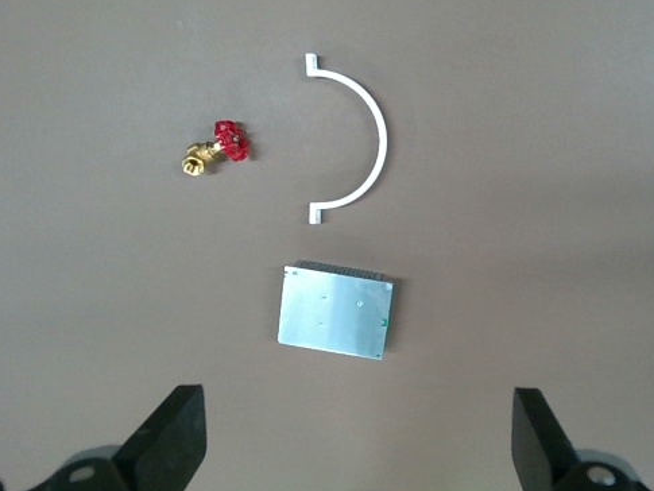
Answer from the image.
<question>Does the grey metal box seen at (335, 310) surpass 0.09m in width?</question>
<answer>Yes.</answer>
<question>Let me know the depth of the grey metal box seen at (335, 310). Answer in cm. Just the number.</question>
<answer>62.3</answer>
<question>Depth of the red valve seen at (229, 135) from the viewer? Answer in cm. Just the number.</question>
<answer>59.5</answer>
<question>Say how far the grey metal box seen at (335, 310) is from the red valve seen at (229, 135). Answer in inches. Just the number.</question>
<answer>9.3</answer>
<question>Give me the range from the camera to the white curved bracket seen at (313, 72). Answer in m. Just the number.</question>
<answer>0.601</answer>
